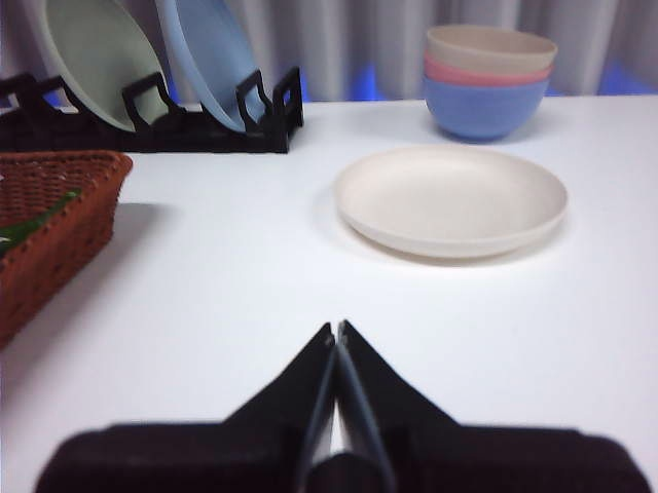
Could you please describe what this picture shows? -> A gripper points across a white surface towards a cream plate, with stacked bowls and a black rack of plates behind it and a woven basket on the left.
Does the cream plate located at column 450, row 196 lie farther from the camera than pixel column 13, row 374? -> yep
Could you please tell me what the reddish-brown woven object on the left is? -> It is a basket.
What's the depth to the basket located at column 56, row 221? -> 30.7 centimetres
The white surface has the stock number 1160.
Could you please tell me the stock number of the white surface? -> It is 1160.
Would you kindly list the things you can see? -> I can see a cream plate, a stack of three bowls, a green plate and a blue plate in a black rack, a woven basket with something green in it, and a black gripper.
